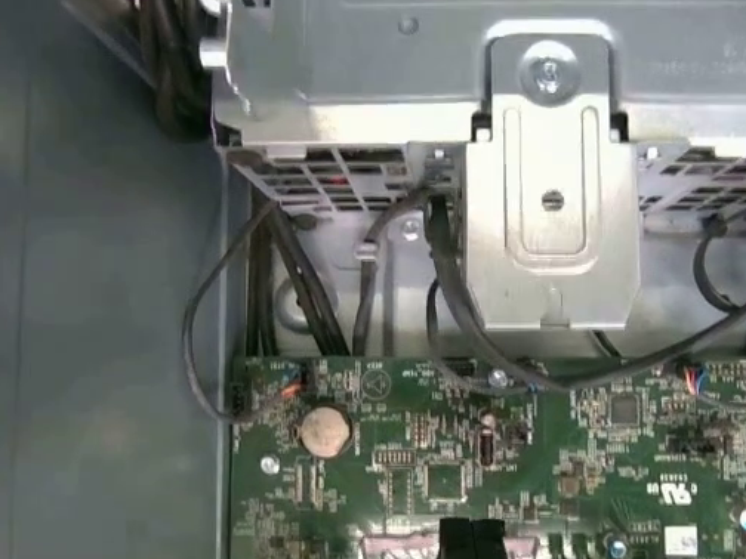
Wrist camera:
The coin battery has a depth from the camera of 24 cm.
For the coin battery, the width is 2 cm.
